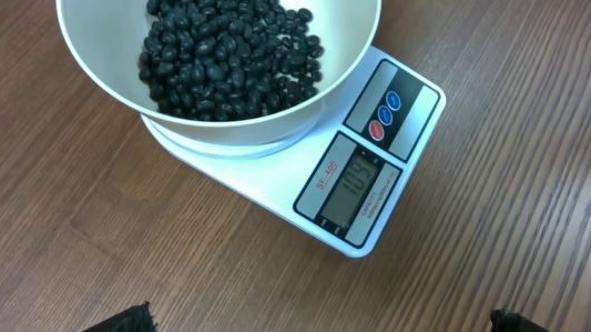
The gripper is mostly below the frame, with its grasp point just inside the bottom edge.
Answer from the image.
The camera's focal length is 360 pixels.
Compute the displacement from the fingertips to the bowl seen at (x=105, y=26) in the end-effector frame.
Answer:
The bowl seen at (x=105, y=26) is 12.9 centimeters left, 7.2 centimeters up and 15.7 centimeters forward.
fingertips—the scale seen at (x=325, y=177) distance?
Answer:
Something like 16.6 centimeters.
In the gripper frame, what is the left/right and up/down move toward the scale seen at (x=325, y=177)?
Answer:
To line the gripper up with the scale seen at (x=325, y=177) in its own frame, it should move 0.3 centimeters left and 2.4 centimeters down.
